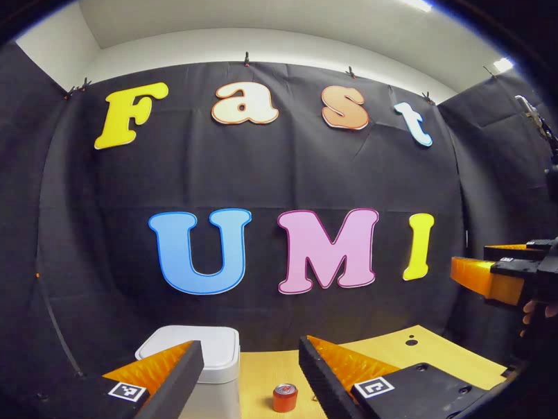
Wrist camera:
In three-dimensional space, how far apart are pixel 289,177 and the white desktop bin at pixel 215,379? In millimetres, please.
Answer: approx. 653 mm
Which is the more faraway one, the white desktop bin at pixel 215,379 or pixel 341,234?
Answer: pixel 341,234
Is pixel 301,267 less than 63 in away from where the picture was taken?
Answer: yep
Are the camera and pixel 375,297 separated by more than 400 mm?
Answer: yep
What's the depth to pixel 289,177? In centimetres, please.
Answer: approx. 72 cm
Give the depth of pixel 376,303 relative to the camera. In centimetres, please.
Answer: approx. 73 cm
